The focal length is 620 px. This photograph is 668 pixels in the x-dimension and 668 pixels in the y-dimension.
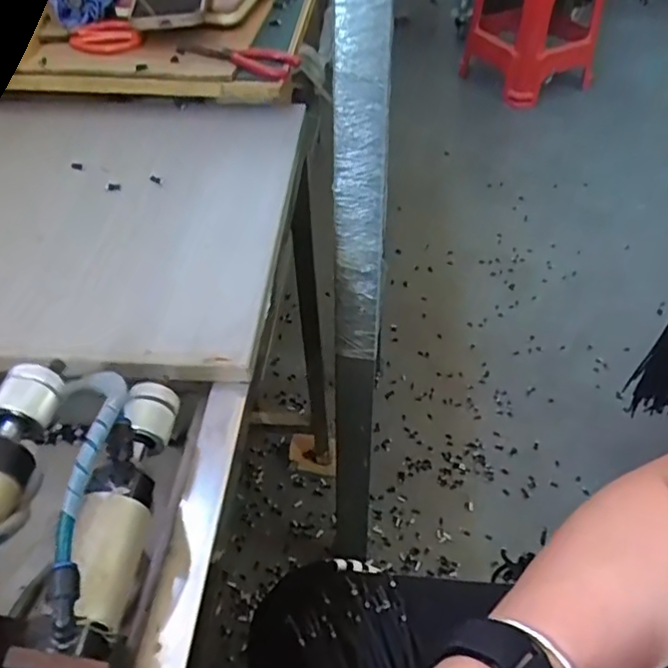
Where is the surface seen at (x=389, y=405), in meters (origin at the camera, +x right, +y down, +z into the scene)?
(0.113, 0.146, 1.259)

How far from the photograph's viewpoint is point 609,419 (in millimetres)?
1228

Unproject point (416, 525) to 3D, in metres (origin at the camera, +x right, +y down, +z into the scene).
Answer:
(0.141, 0.329, 1.057)

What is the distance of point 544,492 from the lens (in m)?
1.111

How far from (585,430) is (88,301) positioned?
104.1 centimetres

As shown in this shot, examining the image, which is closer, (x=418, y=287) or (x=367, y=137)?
(x=367, y=137)

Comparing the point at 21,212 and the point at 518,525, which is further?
the point at 518,525

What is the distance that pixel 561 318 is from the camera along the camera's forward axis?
138.2 cm

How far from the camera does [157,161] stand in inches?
22.70

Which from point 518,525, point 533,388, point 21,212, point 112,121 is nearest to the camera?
point 21,212

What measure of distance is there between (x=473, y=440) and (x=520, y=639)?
0.947 meters

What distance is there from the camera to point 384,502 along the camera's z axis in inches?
43.01

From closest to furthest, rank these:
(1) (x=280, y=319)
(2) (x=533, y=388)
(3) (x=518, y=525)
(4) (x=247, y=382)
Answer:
(4) (x=247, y=382), (3) (x=518, y=525), (2) (x=533, y=388), (1) (x=280, y=319)

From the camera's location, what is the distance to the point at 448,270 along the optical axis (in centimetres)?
150.9

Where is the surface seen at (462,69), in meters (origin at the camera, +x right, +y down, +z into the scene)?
(0.454, -0.939, 2.185)

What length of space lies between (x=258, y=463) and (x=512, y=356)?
61.1 centimetres

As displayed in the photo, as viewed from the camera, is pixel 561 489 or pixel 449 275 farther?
pixel 449 275

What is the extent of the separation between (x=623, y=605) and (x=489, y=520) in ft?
2.664

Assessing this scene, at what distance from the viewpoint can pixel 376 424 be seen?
1.202m

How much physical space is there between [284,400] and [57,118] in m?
0.754

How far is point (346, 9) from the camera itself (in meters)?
0.528

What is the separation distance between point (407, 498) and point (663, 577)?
0.823 metres

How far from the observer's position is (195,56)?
631mm
